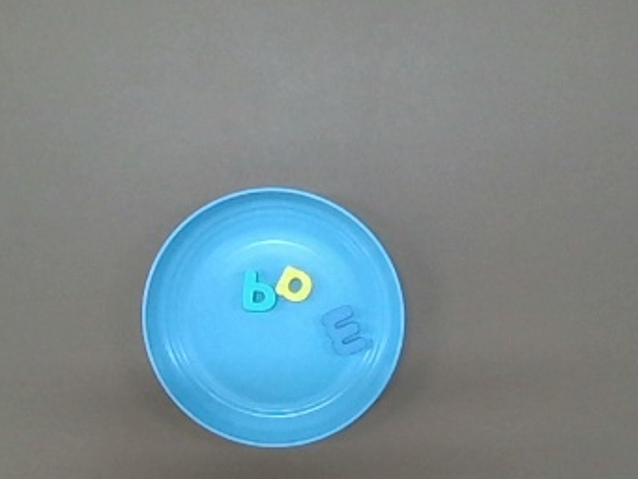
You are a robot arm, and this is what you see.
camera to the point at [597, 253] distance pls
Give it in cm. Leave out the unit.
56.6
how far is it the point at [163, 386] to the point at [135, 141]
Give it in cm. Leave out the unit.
18.8
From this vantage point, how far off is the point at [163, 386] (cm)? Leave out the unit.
53.8
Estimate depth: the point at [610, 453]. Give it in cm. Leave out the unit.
57.2
